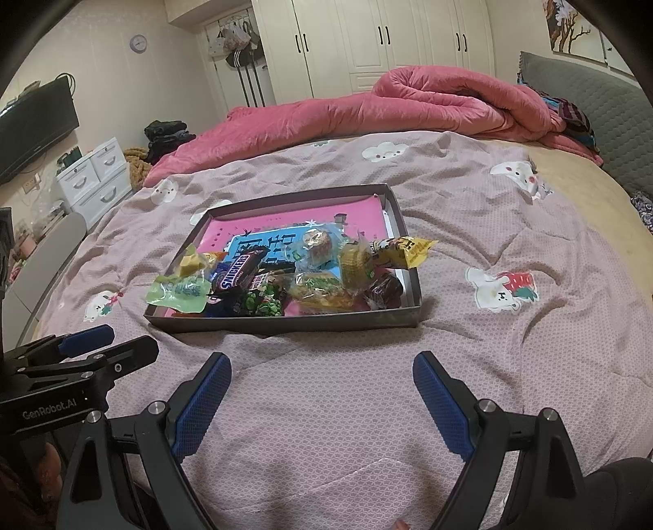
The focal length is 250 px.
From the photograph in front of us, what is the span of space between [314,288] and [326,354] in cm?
6.0

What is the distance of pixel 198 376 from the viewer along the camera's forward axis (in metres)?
0.089

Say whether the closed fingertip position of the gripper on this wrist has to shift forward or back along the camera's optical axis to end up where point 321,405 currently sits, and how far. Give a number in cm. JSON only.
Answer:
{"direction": "forward", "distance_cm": 5.5}

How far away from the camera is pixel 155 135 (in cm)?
154.6

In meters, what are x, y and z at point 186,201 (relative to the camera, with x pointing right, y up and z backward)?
(-0.329, 0.201, -0.514)

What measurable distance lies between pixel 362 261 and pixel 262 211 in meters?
0.243

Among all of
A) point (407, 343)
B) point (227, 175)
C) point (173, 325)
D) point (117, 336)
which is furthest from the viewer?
point (227, 175)

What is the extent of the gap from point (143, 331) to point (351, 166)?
1.438 ft

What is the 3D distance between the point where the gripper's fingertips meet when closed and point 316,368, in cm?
9.1

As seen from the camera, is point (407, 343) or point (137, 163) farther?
point (137, 163)

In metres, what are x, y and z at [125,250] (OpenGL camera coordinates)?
(-0.419, 0.074, -0.405)

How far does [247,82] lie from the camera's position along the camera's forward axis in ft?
7.710

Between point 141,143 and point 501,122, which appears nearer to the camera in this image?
point 501,122

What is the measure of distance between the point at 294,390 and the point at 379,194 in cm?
29.8

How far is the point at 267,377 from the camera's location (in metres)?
0.209

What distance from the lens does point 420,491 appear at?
11.9 centimetres

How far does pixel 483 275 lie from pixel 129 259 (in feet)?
1.913

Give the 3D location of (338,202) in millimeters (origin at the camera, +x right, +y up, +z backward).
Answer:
(23, 128, -373)

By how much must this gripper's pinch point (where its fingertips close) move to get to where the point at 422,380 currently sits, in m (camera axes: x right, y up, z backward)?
(0.043, -0.007, 0.028)

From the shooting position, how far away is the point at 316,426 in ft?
0.563

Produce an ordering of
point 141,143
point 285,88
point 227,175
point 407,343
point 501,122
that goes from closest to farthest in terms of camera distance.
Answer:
point 407,343 < point 227,175 < point 501,122 < point 141,143 < point 285,88

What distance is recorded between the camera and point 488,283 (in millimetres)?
230

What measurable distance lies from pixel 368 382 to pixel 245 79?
3624 millimetres

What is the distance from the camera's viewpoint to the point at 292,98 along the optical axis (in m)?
2.072

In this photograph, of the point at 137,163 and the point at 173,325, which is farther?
the point at 137,163

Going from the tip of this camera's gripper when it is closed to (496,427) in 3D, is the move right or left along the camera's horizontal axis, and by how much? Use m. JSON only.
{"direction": "right", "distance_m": 0.054}

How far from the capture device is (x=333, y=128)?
675 millimetres
